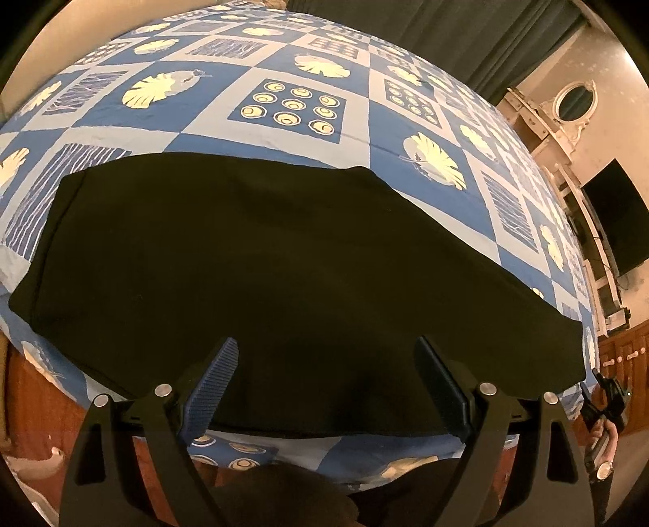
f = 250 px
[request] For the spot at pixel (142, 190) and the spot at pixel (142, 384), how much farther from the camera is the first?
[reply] In this image, the spot at pixel (142, 190) is behind the spot at pixel (142, 384) by roughly 47 mm.
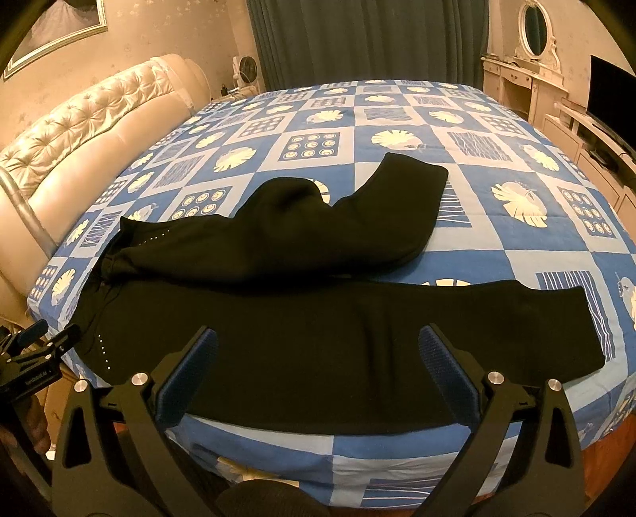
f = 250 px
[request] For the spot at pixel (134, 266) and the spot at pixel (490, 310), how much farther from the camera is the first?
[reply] In this image, the spot at pixel (134, 266) is behind the spot at pixel (490, 310) by roughly 128 mm.
